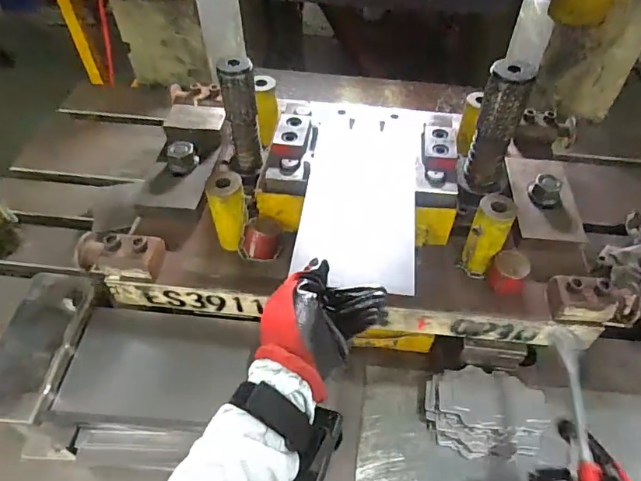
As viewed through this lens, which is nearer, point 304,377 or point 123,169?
point 304,377

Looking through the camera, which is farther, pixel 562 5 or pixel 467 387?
pixel 467 387

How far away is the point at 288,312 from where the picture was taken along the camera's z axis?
1.272 feet

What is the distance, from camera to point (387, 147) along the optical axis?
1.901ft

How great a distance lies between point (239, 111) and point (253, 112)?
0.72 inches

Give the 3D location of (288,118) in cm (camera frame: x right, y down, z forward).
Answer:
(-4.0, -15.3, 59.6)

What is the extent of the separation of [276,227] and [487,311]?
26.4cm

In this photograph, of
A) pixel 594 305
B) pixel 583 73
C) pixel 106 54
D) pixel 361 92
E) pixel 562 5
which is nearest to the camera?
pixel 562 5

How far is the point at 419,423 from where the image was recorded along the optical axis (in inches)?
22.29

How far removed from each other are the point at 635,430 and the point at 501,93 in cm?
46.5

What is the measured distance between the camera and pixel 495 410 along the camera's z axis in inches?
21.17

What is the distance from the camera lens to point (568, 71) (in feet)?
2.95

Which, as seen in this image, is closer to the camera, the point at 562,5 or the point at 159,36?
the point at 562,5

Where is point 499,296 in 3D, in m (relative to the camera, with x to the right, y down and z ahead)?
(0.209, 0.066, 0.538)

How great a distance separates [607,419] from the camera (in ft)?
1.97

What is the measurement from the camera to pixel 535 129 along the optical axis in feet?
2.31

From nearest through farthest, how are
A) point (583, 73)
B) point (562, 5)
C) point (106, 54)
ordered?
point (562, 5)
point (583, 73)
point (106, 54)

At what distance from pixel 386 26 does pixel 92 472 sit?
204.4cm

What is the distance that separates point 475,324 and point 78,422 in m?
0.45

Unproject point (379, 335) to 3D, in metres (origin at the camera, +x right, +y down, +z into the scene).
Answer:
(0.076, 0.122, 0.597)

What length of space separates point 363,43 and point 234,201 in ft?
6.40

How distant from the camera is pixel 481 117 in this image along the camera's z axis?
524 mm

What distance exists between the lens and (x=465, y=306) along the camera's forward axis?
1.753 feet
